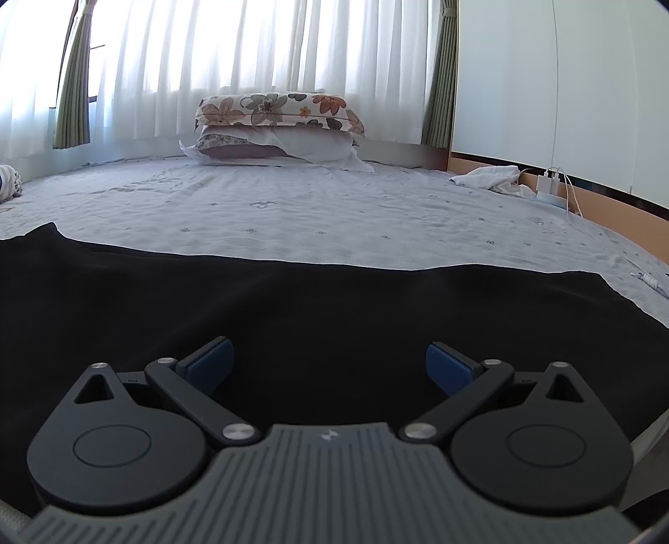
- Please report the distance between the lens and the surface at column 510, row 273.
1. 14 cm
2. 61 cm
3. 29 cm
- 3
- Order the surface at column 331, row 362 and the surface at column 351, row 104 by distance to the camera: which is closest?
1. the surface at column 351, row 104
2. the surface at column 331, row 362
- 2
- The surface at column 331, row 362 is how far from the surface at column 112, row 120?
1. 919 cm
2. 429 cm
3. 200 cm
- 3
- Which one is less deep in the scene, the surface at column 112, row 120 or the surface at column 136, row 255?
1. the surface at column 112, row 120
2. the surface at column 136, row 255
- 2
